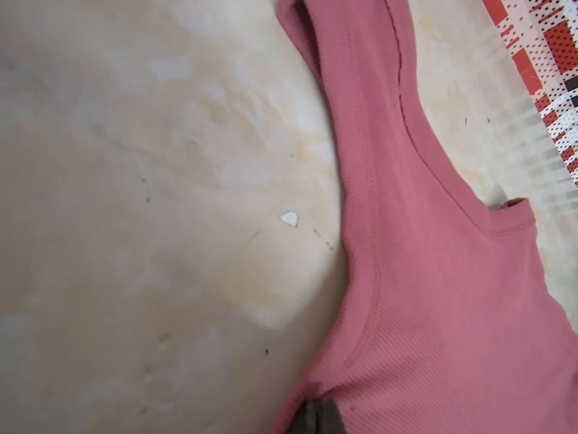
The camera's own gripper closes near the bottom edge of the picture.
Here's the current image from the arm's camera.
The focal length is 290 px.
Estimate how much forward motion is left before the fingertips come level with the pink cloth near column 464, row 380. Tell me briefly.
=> Estimated 4.1 cm.
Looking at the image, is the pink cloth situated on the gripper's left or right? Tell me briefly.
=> My answer: right.
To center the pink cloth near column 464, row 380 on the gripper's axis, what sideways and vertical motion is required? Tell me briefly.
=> Go 7.8 cm right and 3.2 cm down.
